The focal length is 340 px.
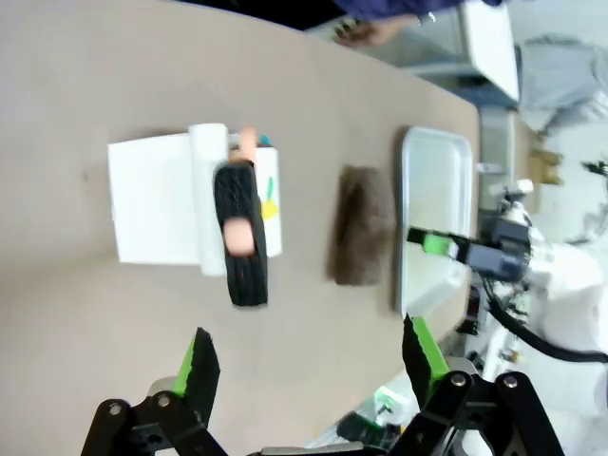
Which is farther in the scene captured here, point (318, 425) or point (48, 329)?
point (318, 425)

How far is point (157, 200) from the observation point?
0.252m

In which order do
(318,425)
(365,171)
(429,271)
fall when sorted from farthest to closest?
(429,271), (318,425), (365,171)

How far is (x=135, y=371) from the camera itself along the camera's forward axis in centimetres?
29.1

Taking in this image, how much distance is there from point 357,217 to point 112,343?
0.336 m

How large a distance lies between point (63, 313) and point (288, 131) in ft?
1.007

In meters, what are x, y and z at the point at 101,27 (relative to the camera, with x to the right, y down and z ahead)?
(-0.183, -0.191, 0.216)

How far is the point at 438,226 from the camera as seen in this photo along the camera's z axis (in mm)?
721

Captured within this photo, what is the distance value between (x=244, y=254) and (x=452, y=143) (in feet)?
2.258

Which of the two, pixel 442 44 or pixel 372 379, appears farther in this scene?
pixel 442 44

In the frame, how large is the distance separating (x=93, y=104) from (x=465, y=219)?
2.624 ft

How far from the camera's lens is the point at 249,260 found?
18.3cm

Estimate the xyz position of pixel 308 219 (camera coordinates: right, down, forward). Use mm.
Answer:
(-3, -33, 432)

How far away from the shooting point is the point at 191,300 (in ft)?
1.083

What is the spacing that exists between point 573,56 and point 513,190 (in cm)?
349.5

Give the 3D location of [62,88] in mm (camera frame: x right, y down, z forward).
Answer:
(-204, -129, 208)

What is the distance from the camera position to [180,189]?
9.69 inches

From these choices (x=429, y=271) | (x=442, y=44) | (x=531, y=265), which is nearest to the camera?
(x=531, y=265)

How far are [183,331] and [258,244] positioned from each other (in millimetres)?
192

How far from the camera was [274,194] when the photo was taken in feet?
1.021

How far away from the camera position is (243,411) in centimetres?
39.6

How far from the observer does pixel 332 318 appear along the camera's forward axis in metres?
0.493

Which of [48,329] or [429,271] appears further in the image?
[429,271]
